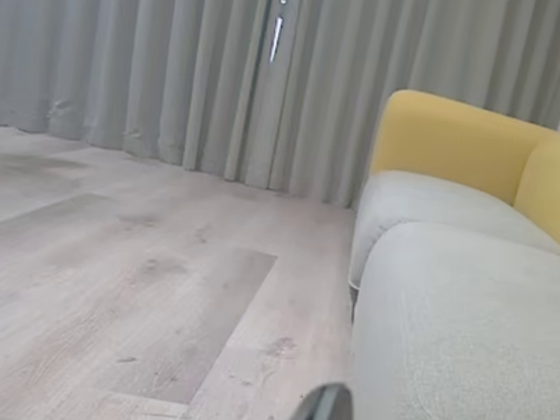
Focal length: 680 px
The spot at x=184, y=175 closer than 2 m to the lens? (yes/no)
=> No
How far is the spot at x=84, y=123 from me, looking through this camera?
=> 3.9 m
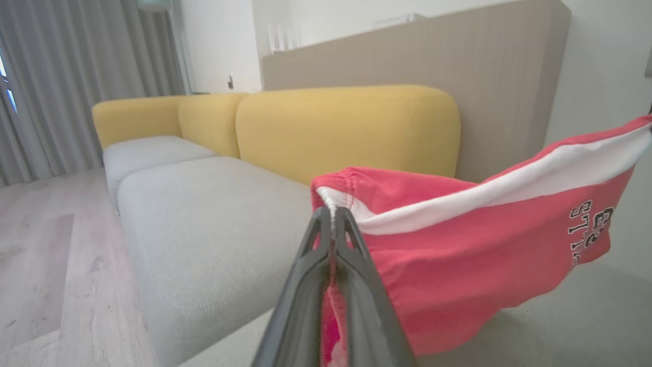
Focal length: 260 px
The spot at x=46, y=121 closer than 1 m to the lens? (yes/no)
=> No
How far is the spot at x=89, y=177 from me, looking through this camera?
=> 2.4 m
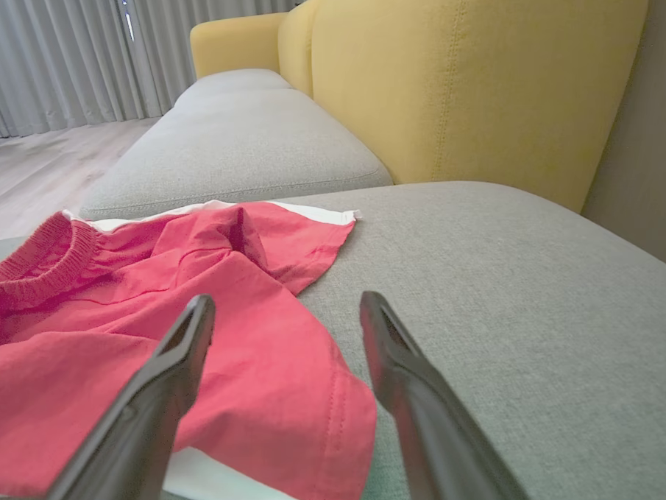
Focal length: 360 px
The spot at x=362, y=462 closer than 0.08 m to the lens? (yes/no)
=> No
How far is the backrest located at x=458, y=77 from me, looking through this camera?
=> 0.5 m
